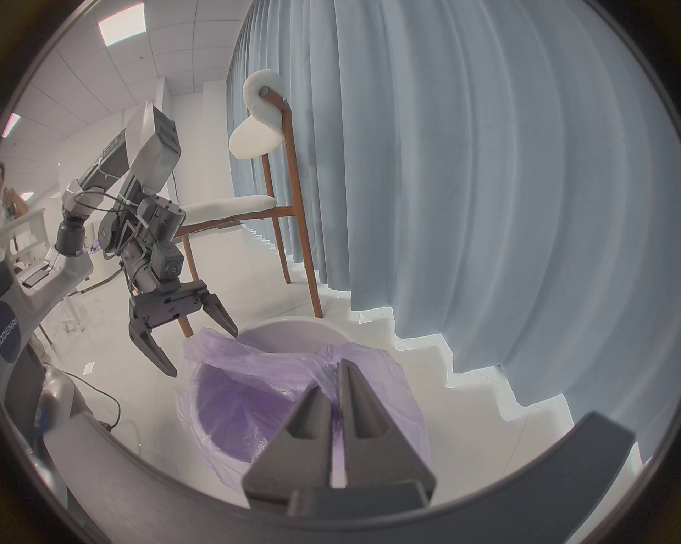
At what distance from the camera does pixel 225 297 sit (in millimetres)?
863

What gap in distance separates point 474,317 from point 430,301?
11.7 cm

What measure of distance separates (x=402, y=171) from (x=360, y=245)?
0.240 m

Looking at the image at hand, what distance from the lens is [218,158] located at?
2814mm

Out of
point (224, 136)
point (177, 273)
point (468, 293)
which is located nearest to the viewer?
point (177, 273)

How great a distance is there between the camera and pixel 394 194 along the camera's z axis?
475 mm

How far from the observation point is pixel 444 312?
450 millimetres

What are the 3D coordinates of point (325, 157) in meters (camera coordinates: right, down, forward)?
(-0.048, -0.391, 0.562)

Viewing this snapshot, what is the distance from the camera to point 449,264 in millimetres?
392

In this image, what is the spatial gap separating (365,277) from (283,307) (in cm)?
38.5

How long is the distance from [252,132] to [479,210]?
0.788m

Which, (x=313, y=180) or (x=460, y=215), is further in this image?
(x=313, y=180)

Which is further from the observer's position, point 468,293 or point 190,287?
point 468,293

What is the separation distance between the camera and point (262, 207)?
452 mm

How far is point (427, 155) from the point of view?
0.302 metres

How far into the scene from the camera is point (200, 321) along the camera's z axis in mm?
676

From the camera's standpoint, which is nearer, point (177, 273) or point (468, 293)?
point (177, 273)

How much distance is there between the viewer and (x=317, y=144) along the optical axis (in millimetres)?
565

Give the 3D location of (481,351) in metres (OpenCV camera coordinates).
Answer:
(0.313, 0.174, 0.323)

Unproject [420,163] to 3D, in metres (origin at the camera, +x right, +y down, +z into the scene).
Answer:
(0.160, -0.215, 0.313)

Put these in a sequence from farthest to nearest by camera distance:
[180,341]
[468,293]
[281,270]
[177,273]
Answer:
1. [281,270]
2. [180,341]
3. [468,293]
4. [177,273]

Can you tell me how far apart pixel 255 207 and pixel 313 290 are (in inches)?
12.04

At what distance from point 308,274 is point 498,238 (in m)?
0.487
